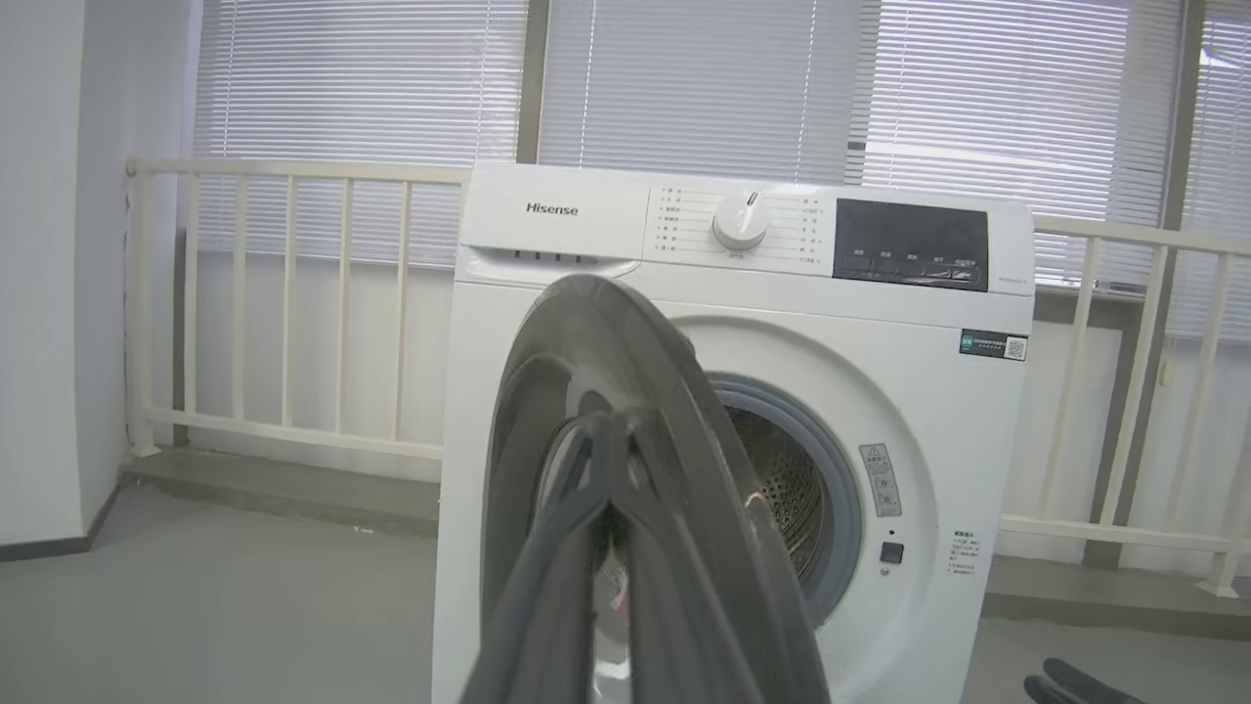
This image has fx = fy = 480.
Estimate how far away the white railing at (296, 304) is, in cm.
139.5
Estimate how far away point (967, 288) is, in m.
0.440
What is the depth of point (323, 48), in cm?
136.7
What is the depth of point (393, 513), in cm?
129.9
